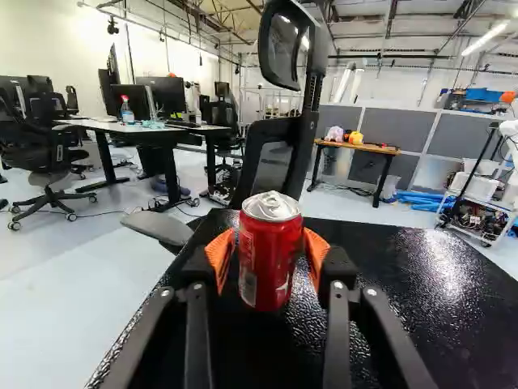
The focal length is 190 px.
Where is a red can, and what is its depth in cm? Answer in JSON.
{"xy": [270, 218], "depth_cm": 15.1}
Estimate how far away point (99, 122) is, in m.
1.763
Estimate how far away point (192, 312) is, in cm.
10.7
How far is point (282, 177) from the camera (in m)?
0.536
